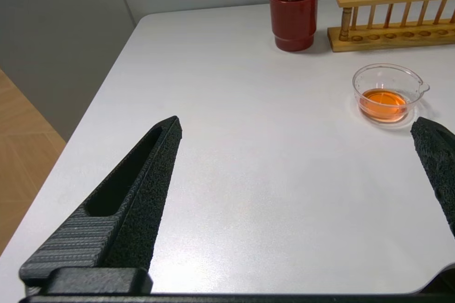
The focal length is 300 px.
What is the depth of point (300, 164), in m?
0.35
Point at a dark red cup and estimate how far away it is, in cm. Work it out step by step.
Location: (293, 15)
Opposite edges: (271, 19), (316, 15)
Apparent size = √((316 − 271)² + (19 − 15)²) = 45 px
Actual size ≈ 7.3 cm
Depth = focal length × actual size / apparent size = 300 × 7.3 / 45 = 48.7 cm
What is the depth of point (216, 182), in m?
0.34
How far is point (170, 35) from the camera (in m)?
0.58
